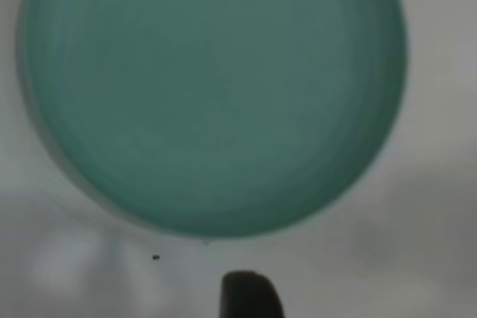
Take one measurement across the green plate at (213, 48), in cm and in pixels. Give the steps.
True size: about 20.7 cm
Edge pixels: (20, 44), (405, 44)
Size in pixels = 405 - 20 = 385 px
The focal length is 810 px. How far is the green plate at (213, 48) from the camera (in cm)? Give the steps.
Depth = focal length * true size / size in pixels = 810 * 20.7 / 385 = 43.6 cm
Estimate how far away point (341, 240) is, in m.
0.435
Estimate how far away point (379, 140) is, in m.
0.429
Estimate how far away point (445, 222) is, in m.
0.444
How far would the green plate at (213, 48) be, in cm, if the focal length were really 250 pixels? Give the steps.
Depth = focal length * true size / size in pixels = 250 * 20.7 / 385 = 13.4 cm
